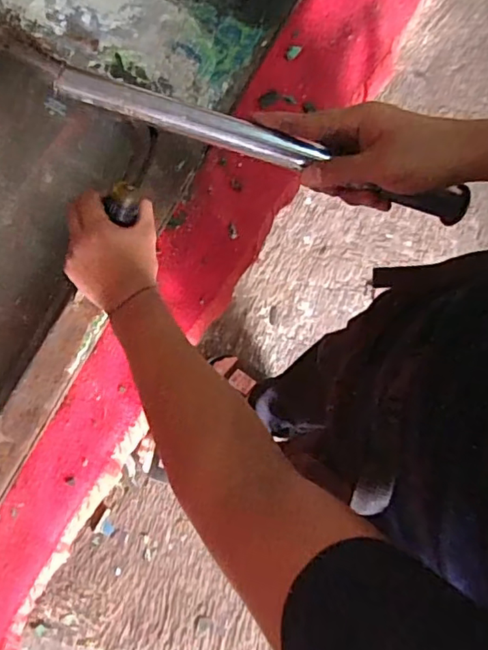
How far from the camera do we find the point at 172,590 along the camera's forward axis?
1.27 m

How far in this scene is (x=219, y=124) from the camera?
42.4 cm

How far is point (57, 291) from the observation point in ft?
1.92

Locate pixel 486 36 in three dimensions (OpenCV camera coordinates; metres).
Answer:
(0.607, -0.772, 1.565)

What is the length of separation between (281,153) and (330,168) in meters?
0.04

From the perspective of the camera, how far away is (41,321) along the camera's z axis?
57.2 cm

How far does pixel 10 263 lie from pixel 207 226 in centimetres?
24.3

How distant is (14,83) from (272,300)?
0.91m

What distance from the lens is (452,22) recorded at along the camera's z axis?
5.062 feet

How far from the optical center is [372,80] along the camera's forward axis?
73.4cm

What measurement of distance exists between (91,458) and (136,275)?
254 mm

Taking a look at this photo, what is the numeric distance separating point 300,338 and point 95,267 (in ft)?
3.18

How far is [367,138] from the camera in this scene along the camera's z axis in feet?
1.38

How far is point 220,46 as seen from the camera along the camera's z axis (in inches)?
24.39

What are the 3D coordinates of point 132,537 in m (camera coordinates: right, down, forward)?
(-0.272, 0.482, 1.255)

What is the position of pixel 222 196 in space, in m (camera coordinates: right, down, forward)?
(-0.034, -0.162, 0.672)

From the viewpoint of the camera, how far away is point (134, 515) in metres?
1.26
